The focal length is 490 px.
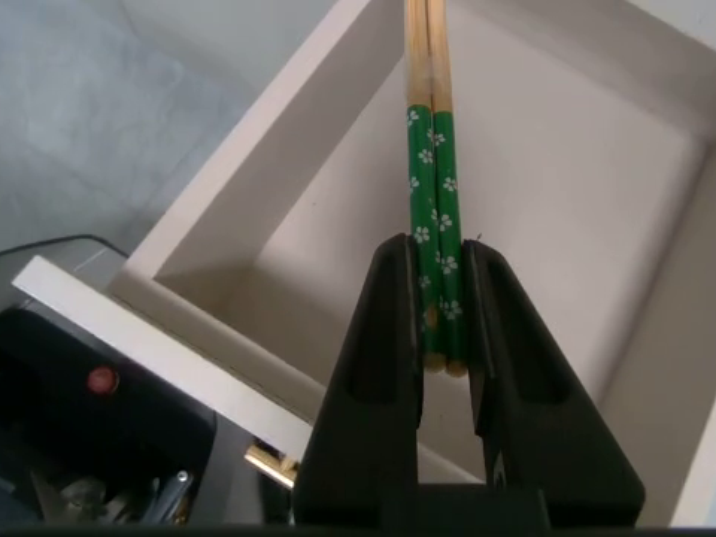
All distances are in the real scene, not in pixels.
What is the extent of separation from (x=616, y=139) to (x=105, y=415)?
1.931 ft

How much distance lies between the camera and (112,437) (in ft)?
1.731

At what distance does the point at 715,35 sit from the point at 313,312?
0.335 m

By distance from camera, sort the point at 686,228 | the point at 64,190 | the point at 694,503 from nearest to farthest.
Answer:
the point at 694,503 < the point at 686,228 < the point at 64,190

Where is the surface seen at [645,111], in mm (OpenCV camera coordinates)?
(280, -154, 449)

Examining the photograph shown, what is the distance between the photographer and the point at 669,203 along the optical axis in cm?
43.0

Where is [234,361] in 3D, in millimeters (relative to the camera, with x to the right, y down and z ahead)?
(-68, 52, 281)

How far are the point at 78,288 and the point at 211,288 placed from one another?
0.426ft

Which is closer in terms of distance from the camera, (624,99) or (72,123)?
(624,99)

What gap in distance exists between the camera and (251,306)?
422mm

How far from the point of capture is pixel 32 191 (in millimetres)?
843

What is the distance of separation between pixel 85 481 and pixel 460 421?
1.266ft

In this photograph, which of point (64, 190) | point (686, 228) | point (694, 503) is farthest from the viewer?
point (64, 190)

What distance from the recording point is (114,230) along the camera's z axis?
822 millimetres

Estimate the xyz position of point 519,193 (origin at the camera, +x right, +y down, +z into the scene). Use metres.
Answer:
(0.150, -0.070, 0.438)

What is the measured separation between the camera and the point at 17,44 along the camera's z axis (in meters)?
0.897

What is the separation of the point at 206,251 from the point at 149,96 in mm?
652

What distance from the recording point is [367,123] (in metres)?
0.452

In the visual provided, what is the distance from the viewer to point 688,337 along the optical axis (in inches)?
12.55

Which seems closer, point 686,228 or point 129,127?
point 686,228

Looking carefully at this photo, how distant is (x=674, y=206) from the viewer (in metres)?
0.429

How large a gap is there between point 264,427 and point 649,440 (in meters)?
0.243

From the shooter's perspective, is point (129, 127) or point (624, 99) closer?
point (624, 99)
